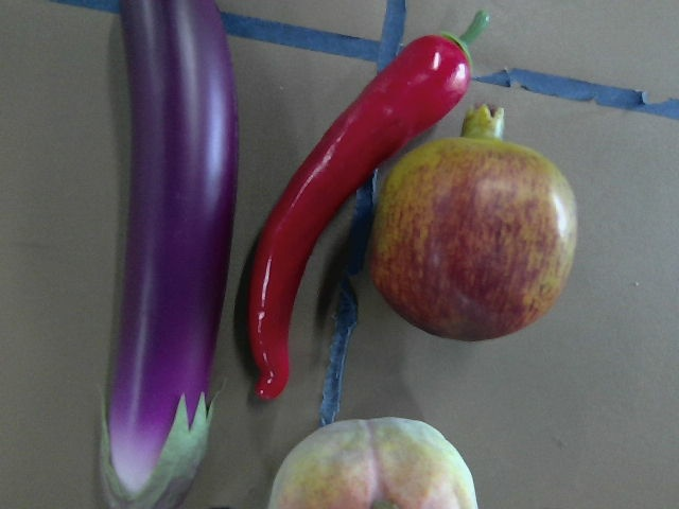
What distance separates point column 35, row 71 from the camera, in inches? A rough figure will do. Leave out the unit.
9
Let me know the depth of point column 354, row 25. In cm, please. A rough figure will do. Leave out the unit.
23
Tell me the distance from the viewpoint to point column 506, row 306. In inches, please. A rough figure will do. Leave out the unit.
6
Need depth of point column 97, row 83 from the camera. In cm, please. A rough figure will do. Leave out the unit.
22
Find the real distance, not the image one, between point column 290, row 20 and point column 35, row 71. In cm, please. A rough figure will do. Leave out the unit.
12
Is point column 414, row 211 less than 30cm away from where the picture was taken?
Yes.
